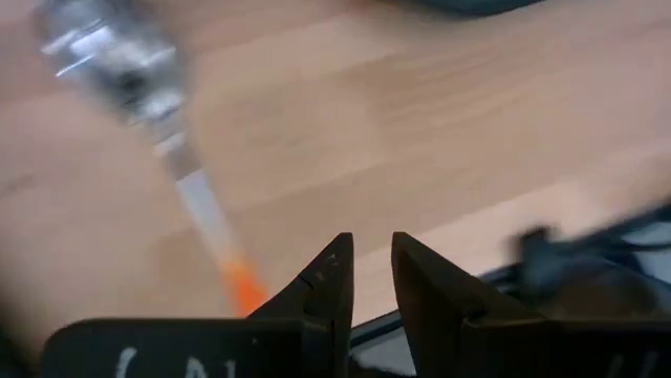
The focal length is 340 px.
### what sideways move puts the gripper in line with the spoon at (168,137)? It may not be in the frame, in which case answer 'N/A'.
Left 9 cm

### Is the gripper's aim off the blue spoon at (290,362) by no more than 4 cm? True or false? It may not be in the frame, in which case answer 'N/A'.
N/A

